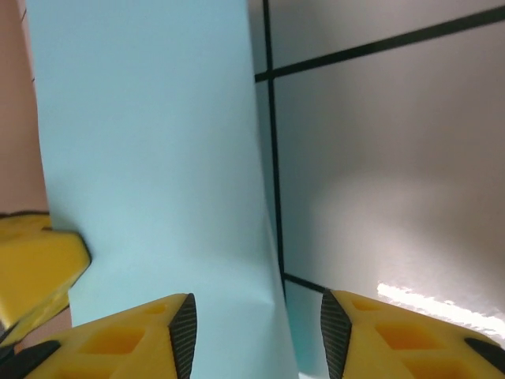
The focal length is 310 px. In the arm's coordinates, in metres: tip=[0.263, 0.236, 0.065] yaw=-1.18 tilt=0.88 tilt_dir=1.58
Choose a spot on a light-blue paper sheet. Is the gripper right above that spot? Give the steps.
Light-blue paper sheet: pixel (144, 83)
Where the gripper would land: (356, 258)
Error right in the image ≈ -0.072 m
Error up in the image ≈ 0.075 m
Image right, in the arm's axes = (cos(yaw), sin(yaw)) = (cos(-1.18), sin(-1.18)) = (0.381, -0.925)
Image up, in the arm's axes = (-sin(yaw), cos(yaw)) = (0.925, 0.381)
Move = error right × image right + error up × image up = -0.072 × (0.381, -0.925) + 0.075 × (0.925, 0.381) = (0.042, 0.095) m
Target = tip + move = (0.263, 0.236) + (0.042, 0.095) = (0.305, 0.331) m
Length of the move = √(0.042² + 0.095²) = 0.104 m
Lined up (within 0.02 m)? 0.104 ≥ 0.02, so no
